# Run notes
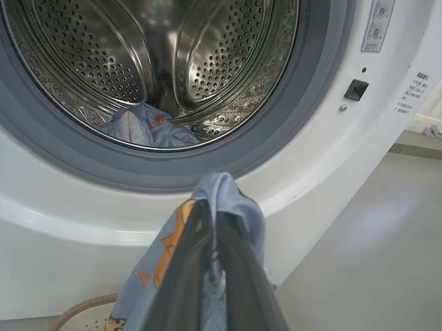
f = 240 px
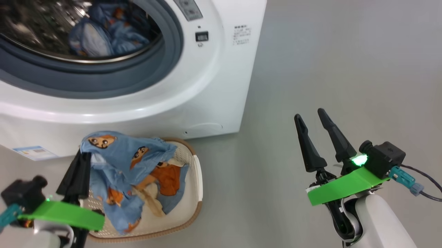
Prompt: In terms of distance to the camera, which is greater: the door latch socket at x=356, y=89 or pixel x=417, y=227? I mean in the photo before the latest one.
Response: pixel x=417, y=227

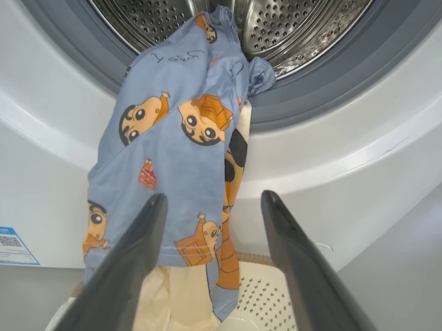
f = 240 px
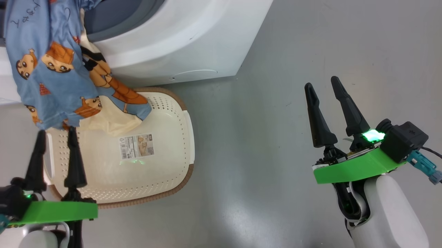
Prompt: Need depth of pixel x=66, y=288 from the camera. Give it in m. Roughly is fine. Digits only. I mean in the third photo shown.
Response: 0.37

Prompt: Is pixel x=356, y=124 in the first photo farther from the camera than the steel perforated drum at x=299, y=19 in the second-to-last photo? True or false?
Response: false

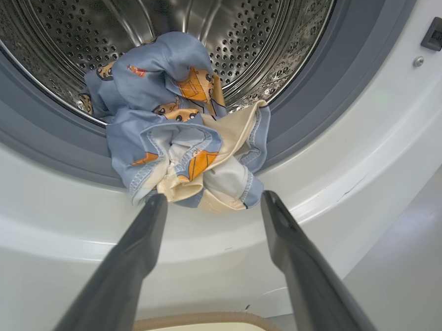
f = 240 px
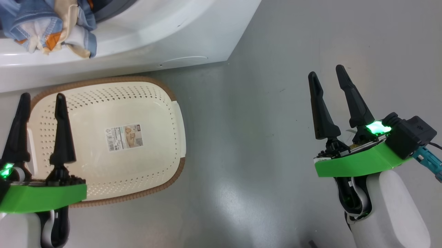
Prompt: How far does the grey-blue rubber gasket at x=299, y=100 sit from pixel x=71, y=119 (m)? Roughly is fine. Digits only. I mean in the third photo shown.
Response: 0.20

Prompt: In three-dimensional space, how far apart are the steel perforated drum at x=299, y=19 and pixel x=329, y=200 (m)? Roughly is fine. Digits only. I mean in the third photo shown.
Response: 0.37

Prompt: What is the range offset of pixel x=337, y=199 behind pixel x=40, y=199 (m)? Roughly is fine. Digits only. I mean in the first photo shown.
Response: 0.10

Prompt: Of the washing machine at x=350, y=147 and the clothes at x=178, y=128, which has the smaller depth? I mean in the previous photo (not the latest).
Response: clothes

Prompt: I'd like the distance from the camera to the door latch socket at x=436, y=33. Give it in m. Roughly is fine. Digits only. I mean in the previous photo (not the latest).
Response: 0.17

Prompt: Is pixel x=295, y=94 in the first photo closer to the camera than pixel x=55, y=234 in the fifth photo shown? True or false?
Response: false

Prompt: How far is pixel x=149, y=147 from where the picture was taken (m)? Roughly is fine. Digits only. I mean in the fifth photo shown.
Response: 0.17

